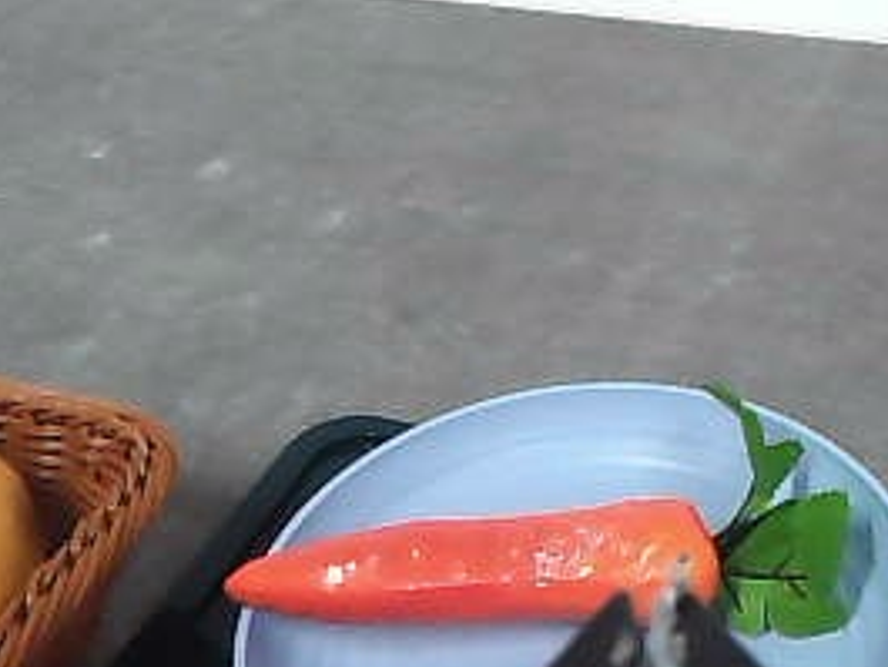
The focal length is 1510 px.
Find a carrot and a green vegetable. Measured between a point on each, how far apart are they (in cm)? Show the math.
Carrot: at (537, 564), depth ≈ 43.0 cm
Green vegetable: at (782, 548), depth ≈ 45.0 cm
Gap across the image ≈ 7.1 cm
Depth gap = 45.0 - 43.0 = 2.0 cm
Total distance = √(gap across the image² + depth gap²) = √(7.1² + 2.0²) = 7.4 cm
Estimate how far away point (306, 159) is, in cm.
71.6
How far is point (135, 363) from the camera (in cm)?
59.1
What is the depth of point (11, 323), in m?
0.616
